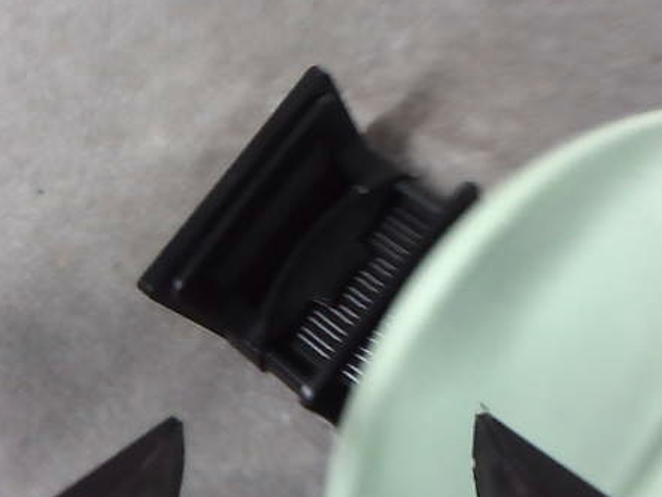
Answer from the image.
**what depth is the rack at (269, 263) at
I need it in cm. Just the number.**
30.1

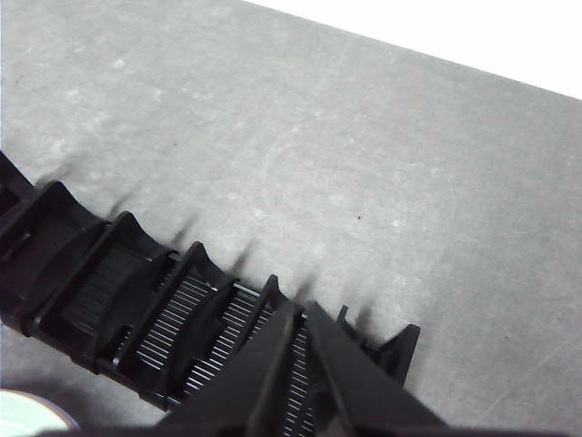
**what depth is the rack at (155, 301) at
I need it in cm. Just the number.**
29.6

